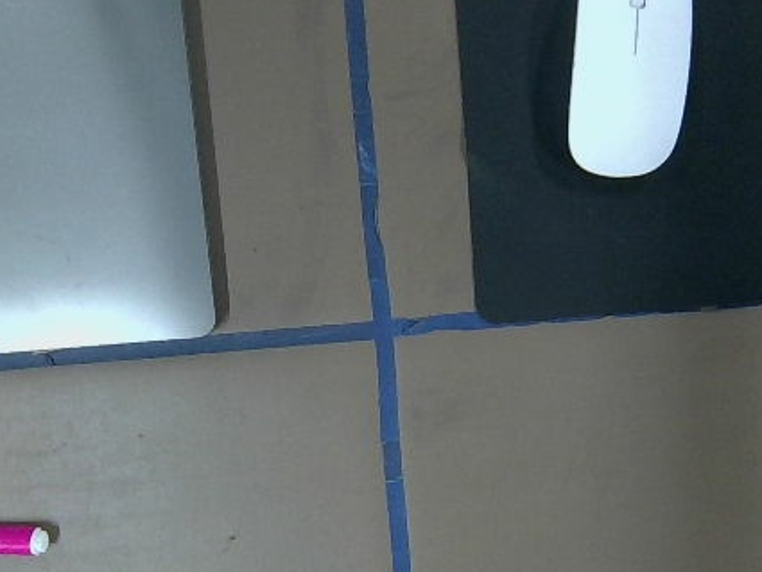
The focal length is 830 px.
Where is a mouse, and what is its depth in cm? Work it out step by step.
Pixel: (633, 9)
Edges: (573, 65), (687, 75)
Apparent size = √((687 − 573)² + (75 − 65)²) = 114 px
True size ≈ 5.8 cm
Depth = focal length × true size / apparent size = 830 × 5.8 / 114 = 42.2 cm
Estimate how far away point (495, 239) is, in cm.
44.7
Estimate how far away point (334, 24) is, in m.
0.43
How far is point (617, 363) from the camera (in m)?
0.46
